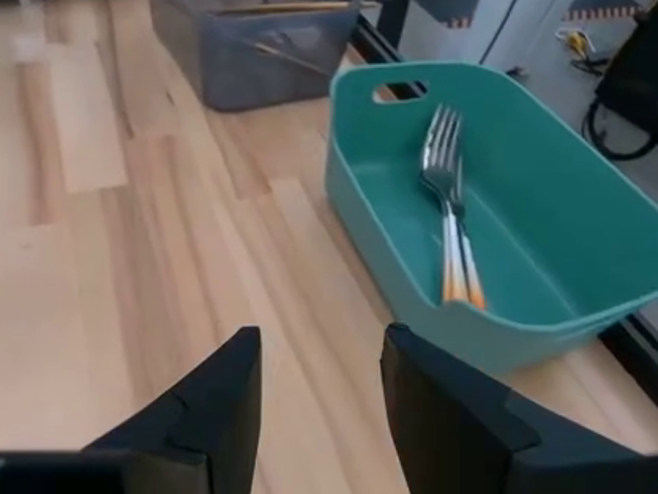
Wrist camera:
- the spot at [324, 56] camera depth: 16.7 inches
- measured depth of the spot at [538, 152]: 13.8 inches
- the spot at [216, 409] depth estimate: 2.6 inches
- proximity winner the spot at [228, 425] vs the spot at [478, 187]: the spot at [228, 425]
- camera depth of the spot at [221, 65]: 15.2 inches
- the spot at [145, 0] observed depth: 20.8 inches
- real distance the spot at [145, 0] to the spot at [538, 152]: 16.8 inches
